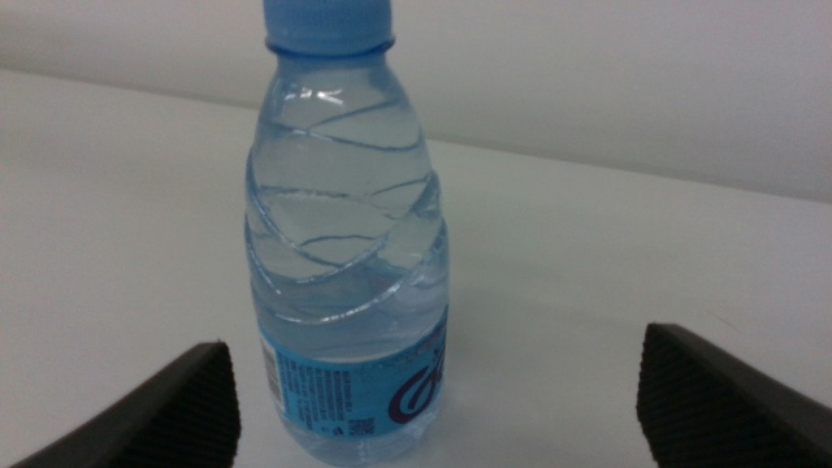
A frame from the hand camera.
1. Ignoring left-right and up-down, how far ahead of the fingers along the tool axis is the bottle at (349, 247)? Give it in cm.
6.3 cm
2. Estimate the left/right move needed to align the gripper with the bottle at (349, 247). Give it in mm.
26 mm left
